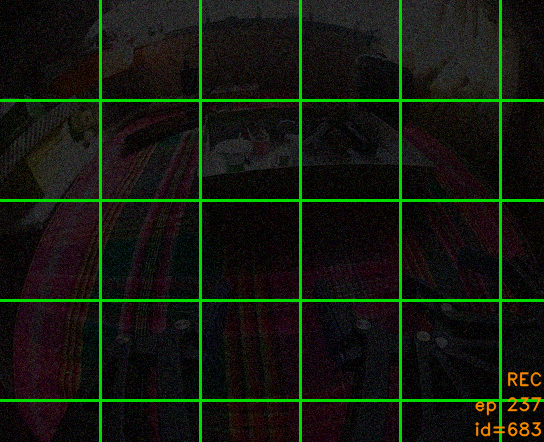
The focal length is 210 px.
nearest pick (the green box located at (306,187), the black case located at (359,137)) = The green box
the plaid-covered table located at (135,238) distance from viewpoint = 0.150m
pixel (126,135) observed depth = 0.298m
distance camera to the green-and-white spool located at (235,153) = 0.166m
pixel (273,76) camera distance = 0.470m
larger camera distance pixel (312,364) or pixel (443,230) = Pixel (443,230)
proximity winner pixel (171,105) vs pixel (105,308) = Pixel (105,308)
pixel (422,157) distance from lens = 0.183m
